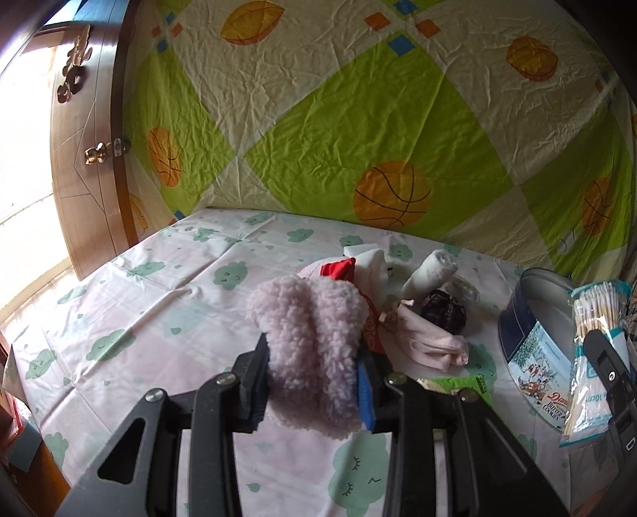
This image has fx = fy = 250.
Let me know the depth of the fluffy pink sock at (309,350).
approximately 9 cm
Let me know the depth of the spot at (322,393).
approximately 9 cm
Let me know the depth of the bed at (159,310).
approximately 25 cm
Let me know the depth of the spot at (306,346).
approximately 9 cm
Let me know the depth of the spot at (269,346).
approximately 10 cm
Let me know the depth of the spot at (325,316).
approximately 10 cm
